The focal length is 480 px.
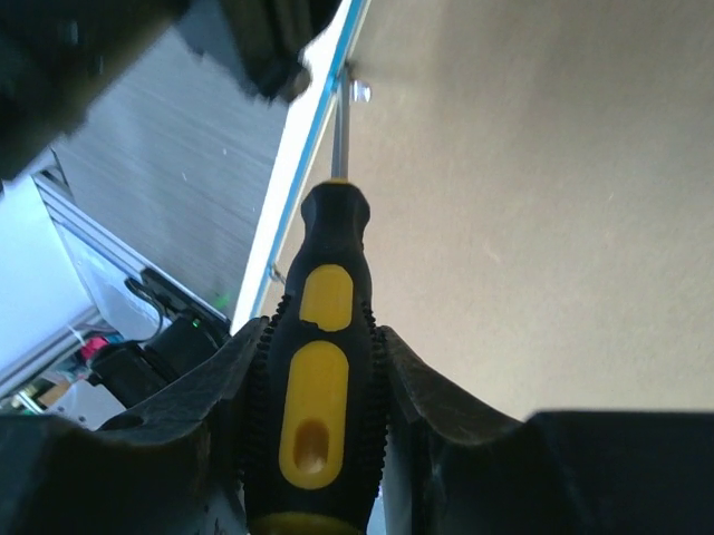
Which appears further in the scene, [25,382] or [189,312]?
[25,382]

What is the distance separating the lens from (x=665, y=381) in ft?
0.737

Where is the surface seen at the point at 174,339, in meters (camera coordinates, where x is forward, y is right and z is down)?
(0.490, -0.190, 0.075)

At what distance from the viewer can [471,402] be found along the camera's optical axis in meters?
0.085

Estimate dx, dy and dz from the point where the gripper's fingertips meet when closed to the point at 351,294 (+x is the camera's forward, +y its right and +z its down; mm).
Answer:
(-42, 10, -14)

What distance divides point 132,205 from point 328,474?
45.1 cm

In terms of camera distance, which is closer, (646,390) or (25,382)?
(646,390)

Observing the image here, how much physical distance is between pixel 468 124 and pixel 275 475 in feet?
0.539

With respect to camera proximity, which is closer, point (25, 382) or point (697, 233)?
point (697, 233)

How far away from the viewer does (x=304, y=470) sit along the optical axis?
91 millimetres

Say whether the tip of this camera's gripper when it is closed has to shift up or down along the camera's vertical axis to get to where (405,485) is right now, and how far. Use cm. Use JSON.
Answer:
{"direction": "down", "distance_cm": 1.8}

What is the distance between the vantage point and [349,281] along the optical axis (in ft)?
0.351

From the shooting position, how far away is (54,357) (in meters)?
0.721

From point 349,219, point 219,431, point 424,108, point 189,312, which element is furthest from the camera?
point 189,312

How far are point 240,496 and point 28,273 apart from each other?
2.386 feet

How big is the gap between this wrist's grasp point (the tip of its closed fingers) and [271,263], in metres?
0.239

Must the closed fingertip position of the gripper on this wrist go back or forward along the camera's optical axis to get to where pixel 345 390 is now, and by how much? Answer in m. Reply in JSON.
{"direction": "back", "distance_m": 0.051}

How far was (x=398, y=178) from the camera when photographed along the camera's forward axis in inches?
9.64

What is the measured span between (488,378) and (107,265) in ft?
1.697

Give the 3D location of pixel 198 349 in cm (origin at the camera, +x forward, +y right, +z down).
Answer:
(49.4, -16.6, 8.5)

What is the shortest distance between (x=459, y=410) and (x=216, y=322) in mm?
459

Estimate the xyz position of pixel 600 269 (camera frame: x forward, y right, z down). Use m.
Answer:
(0.210, 0.103, 0.001)

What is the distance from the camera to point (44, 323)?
0.729 meters

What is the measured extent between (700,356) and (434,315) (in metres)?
0.128

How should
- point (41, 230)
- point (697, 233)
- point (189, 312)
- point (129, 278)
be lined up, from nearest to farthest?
point (697, 233), point (189, 312), point (129, 278), point (41, 230)

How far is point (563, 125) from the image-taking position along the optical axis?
18.4 cm

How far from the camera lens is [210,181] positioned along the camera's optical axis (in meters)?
0.362
